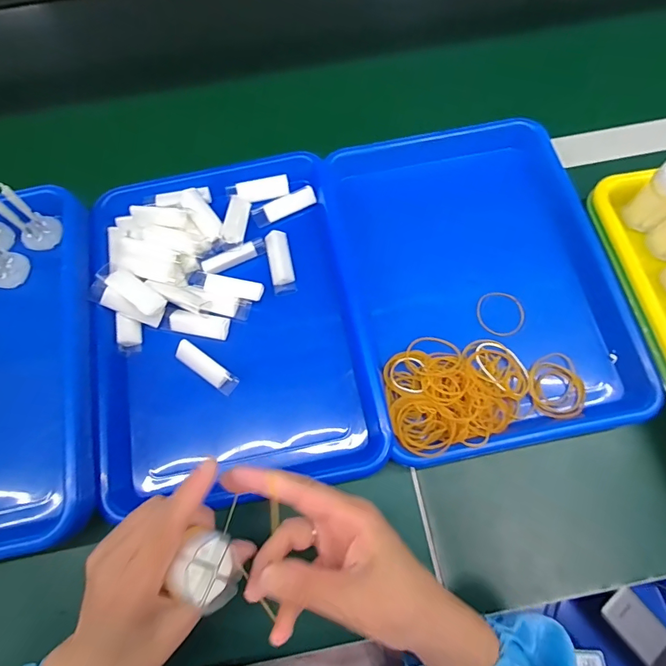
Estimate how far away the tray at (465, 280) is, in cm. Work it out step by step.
Edges: (447, 131), (530, 445)
True size ≈ 31.3 cm
Size in the image = sqrt((530 - 447)^2 + (445 - 131)^2) = 325 px
Focal length ≈ 420 px
Depth = focal length * true size / size in the image = 420 * 31.3 / 325 = 40.4 cm
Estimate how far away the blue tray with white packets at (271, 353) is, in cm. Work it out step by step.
Edges: (275, 156), (331, 483)
True size ≈ 32.5 cm
Size in the image = sqrt((331 - 275)^2 + (483 - 156)^2) = 332 px
Depth = focal length * true size / size in the image = 420 * 32.5 / 332 = 41.1 cm
